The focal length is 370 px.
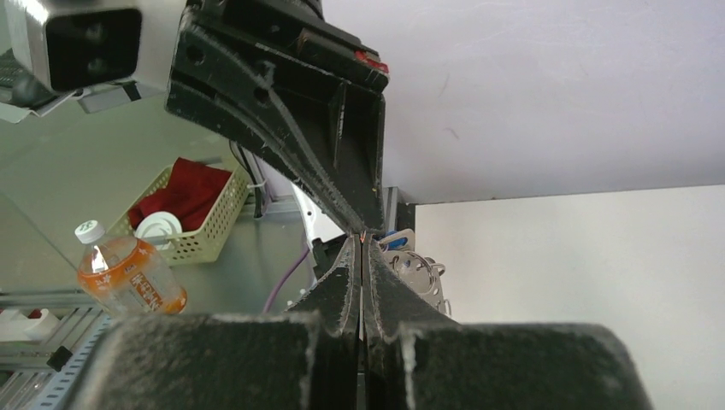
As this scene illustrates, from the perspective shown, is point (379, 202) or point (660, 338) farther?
point (660, 338)

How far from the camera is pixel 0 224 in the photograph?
1.16 metres

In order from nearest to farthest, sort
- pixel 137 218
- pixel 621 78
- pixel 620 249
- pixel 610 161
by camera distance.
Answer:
pixel 620 249 < pixel 621 78 < pixel 610 161 < pixel 137 218

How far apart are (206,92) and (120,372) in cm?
16.6

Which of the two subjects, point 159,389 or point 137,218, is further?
point 137,218

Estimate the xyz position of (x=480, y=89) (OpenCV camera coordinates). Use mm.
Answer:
(200, -201, 638)

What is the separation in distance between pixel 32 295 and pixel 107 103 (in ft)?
1.31

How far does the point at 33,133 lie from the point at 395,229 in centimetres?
120.3

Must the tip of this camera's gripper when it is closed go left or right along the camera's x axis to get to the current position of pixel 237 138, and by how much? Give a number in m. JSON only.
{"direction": "left", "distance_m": 0.062}

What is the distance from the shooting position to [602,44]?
1.879 feet

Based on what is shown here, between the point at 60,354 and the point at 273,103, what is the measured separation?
25.42 inches

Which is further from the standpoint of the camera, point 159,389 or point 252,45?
point 252,45

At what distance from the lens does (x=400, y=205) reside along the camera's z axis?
743 millimetres

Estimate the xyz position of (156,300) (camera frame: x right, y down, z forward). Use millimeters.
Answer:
(-317, 145, 555)

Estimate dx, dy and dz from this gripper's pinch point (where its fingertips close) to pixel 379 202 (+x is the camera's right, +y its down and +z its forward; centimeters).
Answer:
(0.8, -1.8, 2.6)

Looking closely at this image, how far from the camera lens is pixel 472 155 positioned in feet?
2.35

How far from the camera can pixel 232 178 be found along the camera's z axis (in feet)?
2.57

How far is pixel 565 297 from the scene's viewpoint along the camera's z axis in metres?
0.51

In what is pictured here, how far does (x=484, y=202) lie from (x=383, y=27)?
362 millimetres

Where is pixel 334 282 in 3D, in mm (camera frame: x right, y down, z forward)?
(-8, 20, 97)

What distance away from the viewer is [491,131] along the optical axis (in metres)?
0.68

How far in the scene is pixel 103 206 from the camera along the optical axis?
104.4 centimetres

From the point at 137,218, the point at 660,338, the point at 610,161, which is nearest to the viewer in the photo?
the point at 660,338

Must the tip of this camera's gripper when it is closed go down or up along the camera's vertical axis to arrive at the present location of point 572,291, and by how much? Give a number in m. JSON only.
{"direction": "down", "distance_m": 0.105}

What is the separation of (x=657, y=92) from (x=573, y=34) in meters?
0.18

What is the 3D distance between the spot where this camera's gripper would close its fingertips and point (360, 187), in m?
0.04

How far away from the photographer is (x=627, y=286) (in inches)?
19.96
